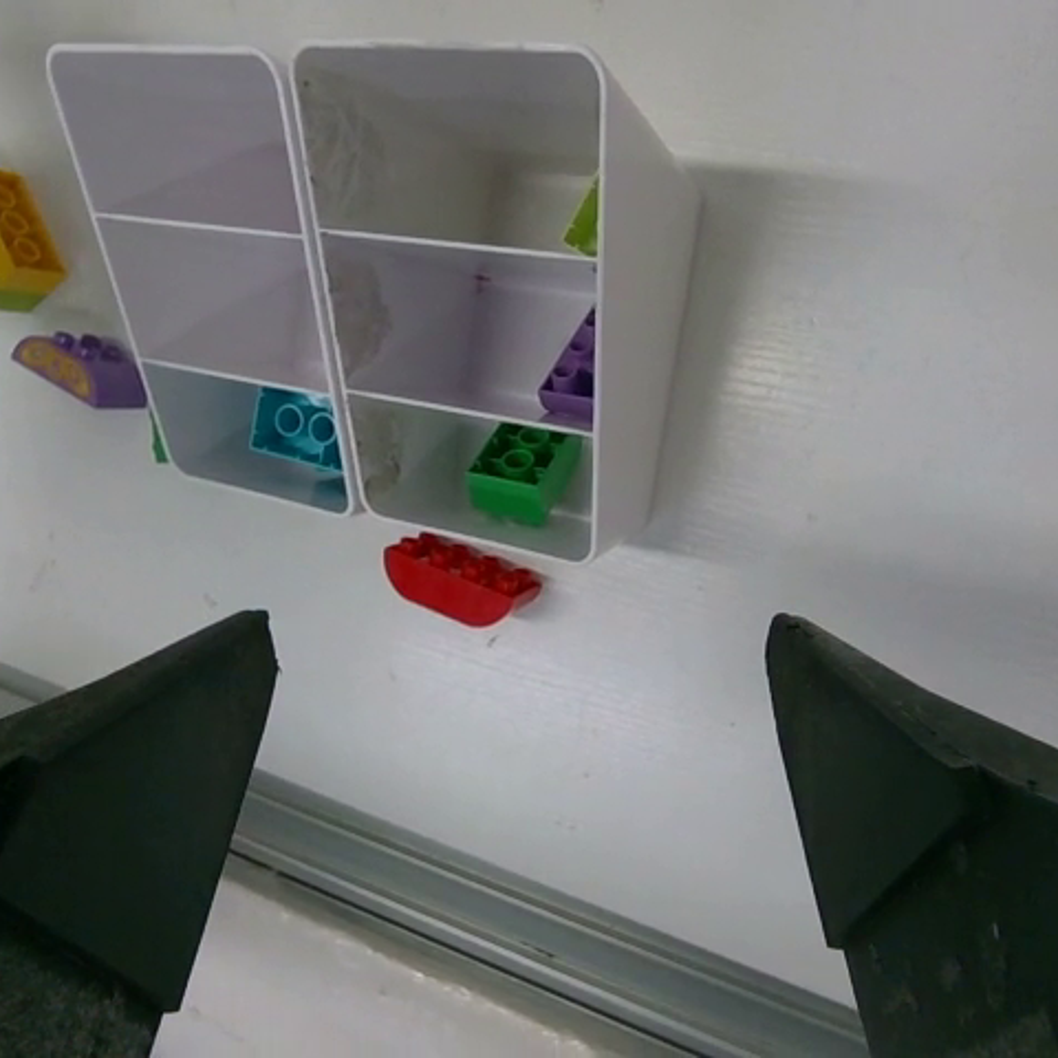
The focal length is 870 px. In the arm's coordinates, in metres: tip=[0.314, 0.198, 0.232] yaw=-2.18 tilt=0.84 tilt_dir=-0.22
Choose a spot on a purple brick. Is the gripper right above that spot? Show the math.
Purple brick: pixel (567, 391)
Spot straight below the gripper: (748, 519)
Gap right in the image: about -0.055 m
Gap up in the image: about 0.049 m
Image right, in the arm's axes = (cos(yaw), sin(yaw)) = (cos(-2.18), sin(-2.18)) = (-0.572, -0.820)
Image up, in the arm's axes = (-sin(yaw), cos(yaw)) = (0.820, -0.572)
Move = gap right * image right + gap up * image up = -0.055 * (-0.572, -0.820) + 0.049 * (0.820, -0.572) = (0.072, 0.017) m
New position = tip + move = (0.314, 0.198) + (0.072, 0.017) = (0.386, 0.215) m
Length of the move = sqrt(0.072^2 + 0.017^2) = 0.074 m
Lined up (within 0.02 m)? 0.074 >= 0.02, so no
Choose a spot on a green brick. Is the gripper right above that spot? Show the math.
Green brick: pixel (523, 468)
Spot straight below the gripper: (748, 519)
Gap right in the image: about -0.081 m
Gap up in the image: about 0.020 m
Image right, in the arm's axes = (cos(yaw), sin(yaw)) = (cos(-2.18), sin(-2.18)) = (-0.572, -0.820)
Image up, in the arm's axes = (-sin(yaw), cos(yaw)) = (0.820, -0.572)
Move = gap right * image right + gap up * image up = -0.081 * (-0.572, -0.820) + 0.020 * (0.820, -0.572) = (0.063, 0.055) m
New position = tip + move = (0.314, 0.198) + (0.063, 0.055) = (0.377, 0.253) m
Length of the move = sqrt(0.063^2 + 0.055^2) = 0.084 m
Lined up (within 0.02 m)? 0.084 >= 0.02, so no
